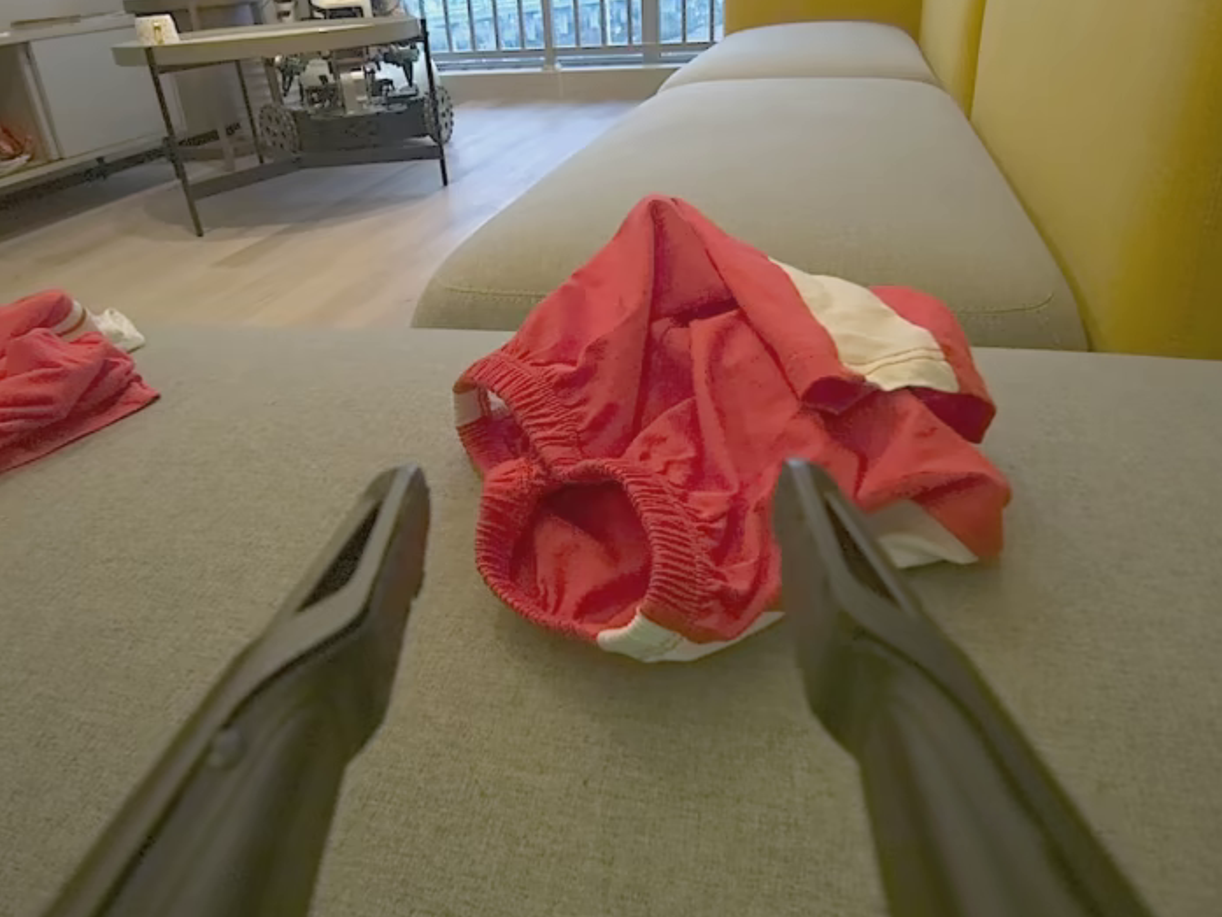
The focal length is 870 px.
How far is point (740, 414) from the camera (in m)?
0.314
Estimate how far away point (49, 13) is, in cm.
281.7
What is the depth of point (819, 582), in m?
0.088
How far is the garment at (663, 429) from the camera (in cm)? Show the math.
Actual span ≈ 19.2 cm
Endpoints: (484, 491), (959, 329)
Apparent span = sqrt((959 - 484)^2 + (491 - 329)^2) = 502 px
Depth = focal length * actual span / apparent span = 870 * 19.2 / 502 = 33.3 cm
